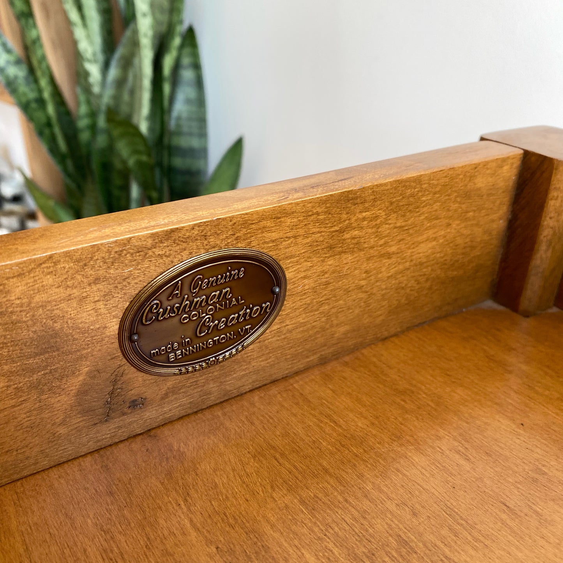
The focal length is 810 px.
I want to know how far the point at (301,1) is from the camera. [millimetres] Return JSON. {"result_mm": 805}
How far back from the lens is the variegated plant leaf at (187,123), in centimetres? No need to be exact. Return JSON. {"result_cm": 95}
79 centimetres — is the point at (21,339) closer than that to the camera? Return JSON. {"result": true}
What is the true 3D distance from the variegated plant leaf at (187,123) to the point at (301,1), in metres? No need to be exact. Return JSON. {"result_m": 0.22}
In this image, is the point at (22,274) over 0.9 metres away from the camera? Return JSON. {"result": false}
